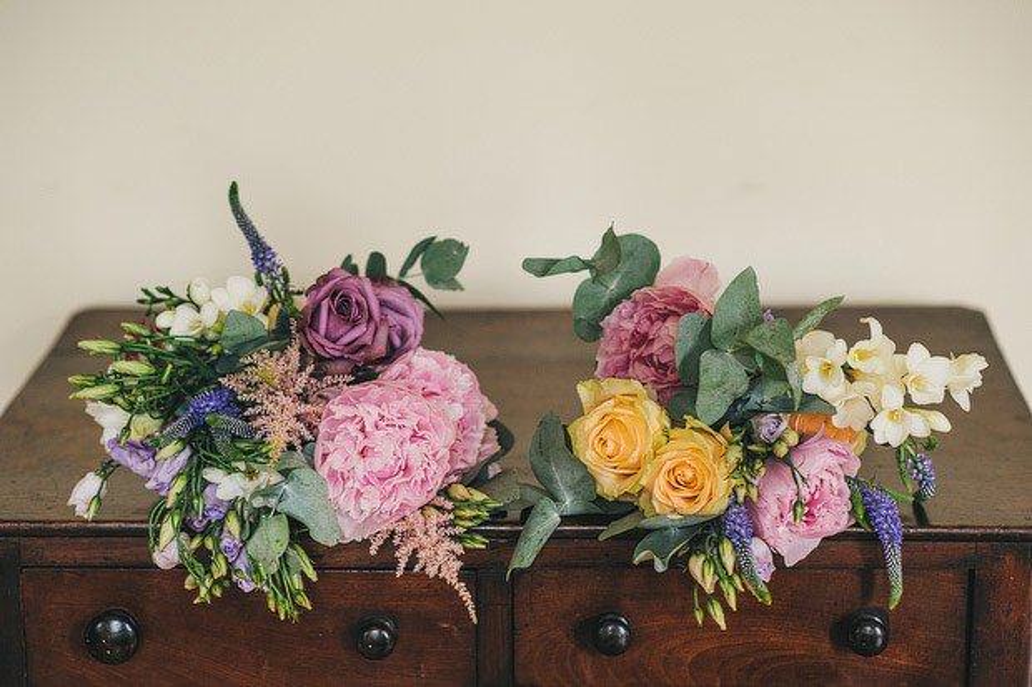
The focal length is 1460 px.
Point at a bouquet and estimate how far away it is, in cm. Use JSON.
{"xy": [729, 425], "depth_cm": 108.7}
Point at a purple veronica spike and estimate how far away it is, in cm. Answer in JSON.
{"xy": [884, 531], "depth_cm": 107.4}
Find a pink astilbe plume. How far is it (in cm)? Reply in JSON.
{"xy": [282, 396], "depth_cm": 107.7}
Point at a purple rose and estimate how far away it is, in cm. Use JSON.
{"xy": [358, 321], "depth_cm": 111.7}
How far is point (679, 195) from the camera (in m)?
1.476
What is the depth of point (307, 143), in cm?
146.8
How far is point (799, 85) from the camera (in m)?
1.436
